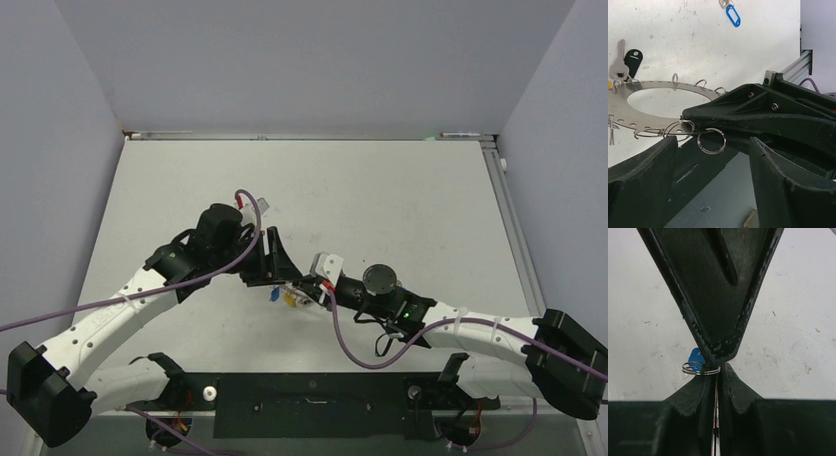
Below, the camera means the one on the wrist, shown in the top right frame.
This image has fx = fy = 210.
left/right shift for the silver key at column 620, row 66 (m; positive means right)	-0.130
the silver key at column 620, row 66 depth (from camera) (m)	0.274
